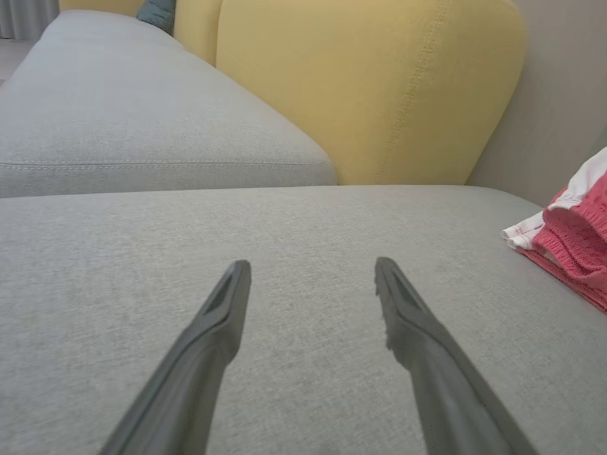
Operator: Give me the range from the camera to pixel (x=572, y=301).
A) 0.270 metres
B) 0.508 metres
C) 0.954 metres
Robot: A
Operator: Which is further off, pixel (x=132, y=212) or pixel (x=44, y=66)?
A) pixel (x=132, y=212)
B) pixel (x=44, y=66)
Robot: B
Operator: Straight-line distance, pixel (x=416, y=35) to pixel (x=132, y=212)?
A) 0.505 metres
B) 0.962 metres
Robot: A
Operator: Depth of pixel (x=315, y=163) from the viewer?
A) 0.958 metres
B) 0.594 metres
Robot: B
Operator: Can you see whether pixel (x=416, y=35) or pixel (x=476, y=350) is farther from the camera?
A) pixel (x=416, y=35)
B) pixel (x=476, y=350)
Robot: A
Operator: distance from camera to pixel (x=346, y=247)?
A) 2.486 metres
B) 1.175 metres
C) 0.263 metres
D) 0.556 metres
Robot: C
